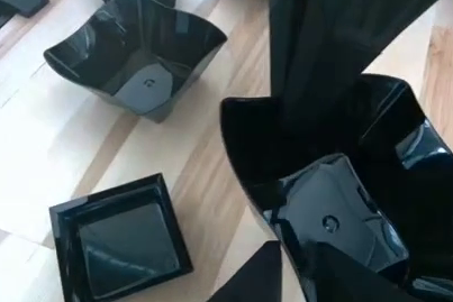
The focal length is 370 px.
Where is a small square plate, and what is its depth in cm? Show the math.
Position in the image: (121, 253)
Edge pixels: (58, 262), (177, 224)
Apparent size = sqrt((177 - 58)**2 + (262 - 224)**2) = 125 px
Physical size ~ 6.2 cm
Depth = focal length * physical size / apparent size = 370 * 6.2 / 125 = 18.4 cm
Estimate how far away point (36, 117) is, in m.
0.243
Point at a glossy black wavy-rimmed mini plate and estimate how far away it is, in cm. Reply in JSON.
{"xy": [144, 46], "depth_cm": 25.9}
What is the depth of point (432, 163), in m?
0.132
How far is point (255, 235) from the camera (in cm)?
21.1
